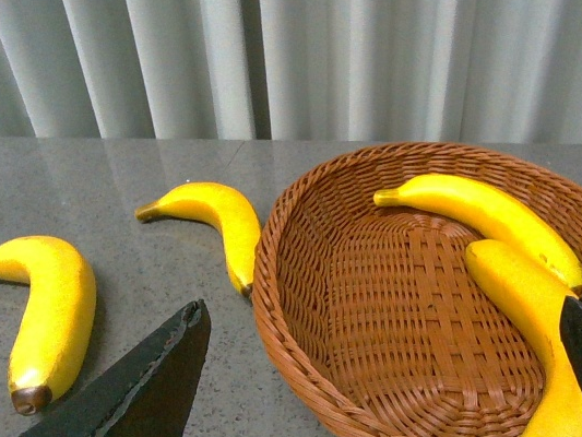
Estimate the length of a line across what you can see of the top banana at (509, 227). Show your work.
Actual size ~ 15.9 cm
Edge pixels: (405, 183), (575, 256)
Apparent size = sqrt((575 - 405)**2 + (256 - 183)**2) = 185 px
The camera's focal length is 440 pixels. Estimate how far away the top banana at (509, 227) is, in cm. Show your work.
Distance = focal length * actual size / apparent size = 440 * 15.9 / 185 = 37.8 cm
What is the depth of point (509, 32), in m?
0.59
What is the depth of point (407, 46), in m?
0.61
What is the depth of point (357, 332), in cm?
29.5
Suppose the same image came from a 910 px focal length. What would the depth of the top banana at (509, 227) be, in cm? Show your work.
Distance = focal length * actual size / apparent size = 910 * 15.9 / 185 = 78.2 cm
